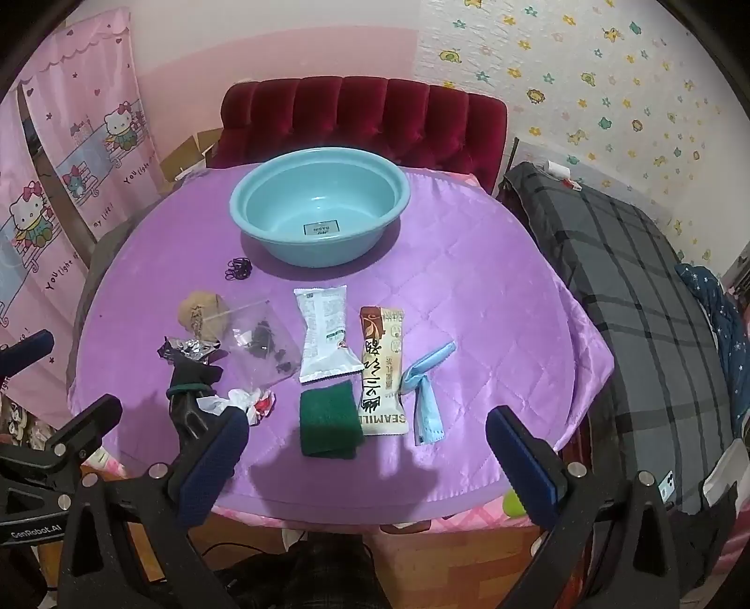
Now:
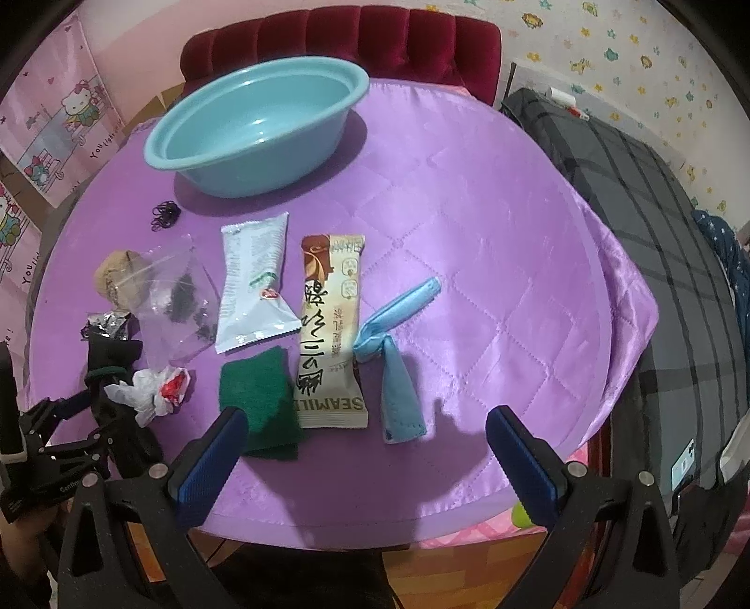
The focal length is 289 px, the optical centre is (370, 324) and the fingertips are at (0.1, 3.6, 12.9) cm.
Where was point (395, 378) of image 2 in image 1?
[428, 402]
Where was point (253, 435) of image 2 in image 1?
[326, 439]
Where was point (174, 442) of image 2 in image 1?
[250, 446]
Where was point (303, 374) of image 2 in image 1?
[366, 399]
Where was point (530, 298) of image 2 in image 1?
[513, 353]
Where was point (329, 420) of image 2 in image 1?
[382, 429]
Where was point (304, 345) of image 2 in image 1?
[366, 381]
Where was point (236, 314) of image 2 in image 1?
[318, 356]
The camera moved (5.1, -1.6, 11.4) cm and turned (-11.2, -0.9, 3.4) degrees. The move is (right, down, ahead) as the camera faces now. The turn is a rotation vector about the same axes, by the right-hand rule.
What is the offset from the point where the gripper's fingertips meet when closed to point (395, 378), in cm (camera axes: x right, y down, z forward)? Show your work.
Match in image 1: (428, 402)
Lens distortion: small
With the camera's turn undone = (428, 402) rotated by (11.2, 0.9, -3.4) degrees = (434, 340)
Disparity in x = 434 - 395 = 39 px
Pixels from centre = 434 - 370 = 64 px
Depth = (focal length * move right - pixels from centre * move ahead) / disparity = (289 * 5.1 - 64 * 11.4) / 39 = (1473.9 - 729.6) / 39 = 744.3 / 39 = 19.1 cm
Right of the camera = (x - centre x) * depth / focal length = (395 - 370) * 19.1 / 289 = 1.7 cm
Down from the camera = (y - centre y) * depth / focal length = (378 - 324) * 19.1 / 289 = 3.6 cm
Offset = (right, down, depth) - fingertips = (1.7, 3.6, 19.1) - (0.1, 3.6, 12.9) = (1.6, 0.0, 6.2) cm
If I closed now, would that point be between the fingertips? no
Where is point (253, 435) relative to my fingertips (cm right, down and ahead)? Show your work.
Match in image 1: (326, 439)
Lens distortion: too large to triangulate
Estimated depth: about 18.9 cm
Right of the camera: about -8.6 cm
Down from the camera: about 8.1 cm
Offset = (right, down, depth) - fingertips = (-8.6, 8.1, 18.9) - (0.1, 3.6, 12.9) = (-8.7, 4.5, 6.0) cm
If I closed now, would that point be between the fingertips? no
